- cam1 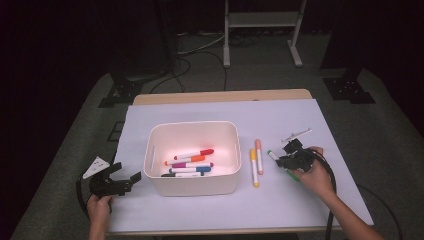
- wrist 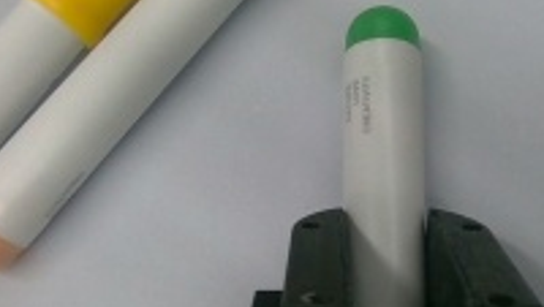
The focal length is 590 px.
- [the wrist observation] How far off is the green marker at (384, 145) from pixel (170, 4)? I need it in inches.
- 2 inches.
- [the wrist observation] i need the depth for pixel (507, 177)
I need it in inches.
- 4 inches.
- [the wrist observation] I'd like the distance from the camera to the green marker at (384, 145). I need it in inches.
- 4 inches.
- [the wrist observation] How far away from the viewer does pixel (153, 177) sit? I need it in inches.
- 5 inches.
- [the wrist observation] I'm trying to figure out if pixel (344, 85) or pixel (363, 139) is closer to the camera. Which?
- Pixel (363, 139).
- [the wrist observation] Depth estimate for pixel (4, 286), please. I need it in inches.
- 5 inches.
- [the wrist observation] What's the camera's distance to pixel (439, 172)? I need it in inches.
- 5 inches.
